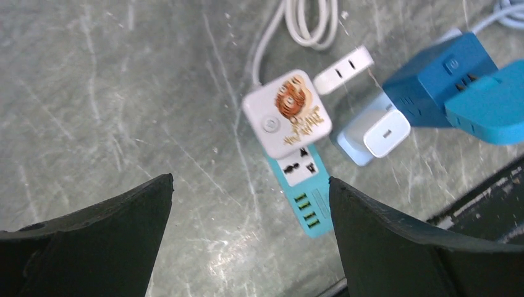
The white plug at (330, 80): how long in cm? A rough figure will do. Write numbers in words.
five centimetres
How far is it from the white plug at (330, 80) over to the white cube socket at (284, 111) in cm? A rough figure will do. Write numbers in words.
five centimetres
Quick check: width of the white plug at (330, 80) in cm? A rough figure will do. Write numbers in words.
two centimetres
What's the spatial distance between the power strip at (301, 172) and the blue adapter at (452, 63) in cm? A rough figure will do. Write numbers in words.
sixteen centimetres
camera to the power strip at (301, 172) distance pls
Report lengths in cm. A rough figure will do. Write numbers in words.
twenty-seven centimetres
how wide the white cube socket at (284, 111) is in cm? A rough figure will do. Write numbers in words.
six centimetres
